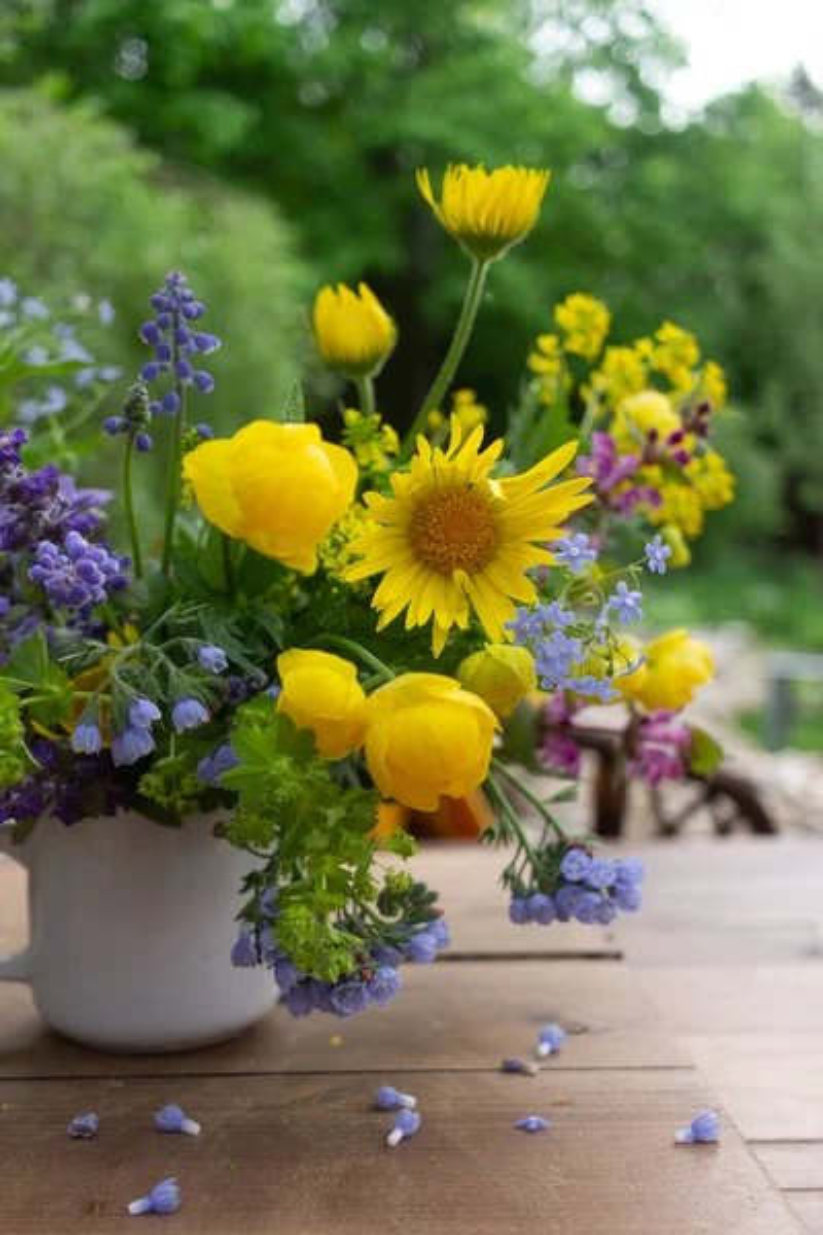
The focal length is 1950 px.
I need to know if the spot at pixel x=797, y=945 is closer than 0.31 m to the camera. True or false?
False
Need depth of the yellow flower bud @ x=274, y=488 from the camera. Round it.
About 0.44 m
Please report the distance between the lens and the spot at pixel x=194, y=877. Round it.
About 0.53 m
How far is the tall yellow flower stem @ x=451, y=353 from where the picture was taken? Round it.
About 0.51 m
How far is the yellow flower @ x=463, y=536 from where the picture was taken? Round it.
About 0.46 m
